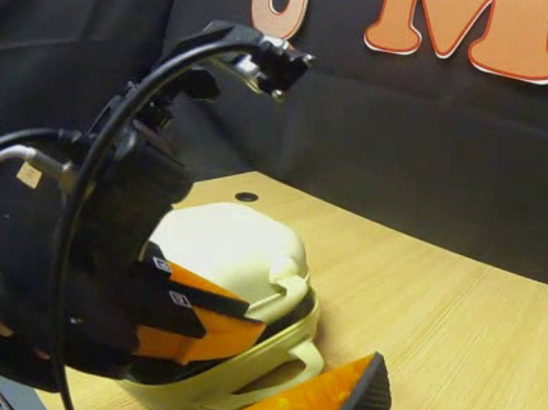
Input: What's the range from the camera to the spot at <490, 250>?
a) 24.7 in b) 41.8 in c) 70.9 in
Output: a
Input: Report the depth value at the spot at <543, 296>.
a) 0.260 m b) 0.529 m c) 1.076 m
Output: b
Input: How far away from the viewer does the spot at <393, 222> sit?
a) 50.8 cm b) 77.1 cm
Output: b
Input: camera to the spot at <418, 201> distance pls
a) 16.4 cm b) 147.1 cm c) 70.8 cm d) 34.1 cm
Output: c
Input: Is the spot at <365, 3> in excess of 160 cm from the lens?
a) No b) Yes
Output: a
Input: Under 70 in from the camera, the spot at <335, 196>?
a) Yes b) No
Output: a
